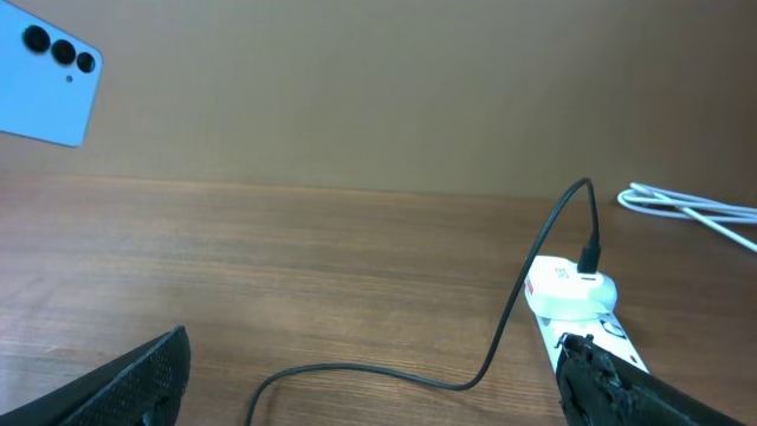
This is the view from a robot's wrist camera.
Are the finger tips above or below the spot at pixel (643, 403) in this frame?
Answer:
above
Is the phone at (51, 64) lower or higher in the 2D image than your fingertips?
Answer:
higher
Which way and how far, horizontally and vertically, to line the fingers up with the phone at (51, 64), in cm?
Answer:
20.0 left, 5.7 up
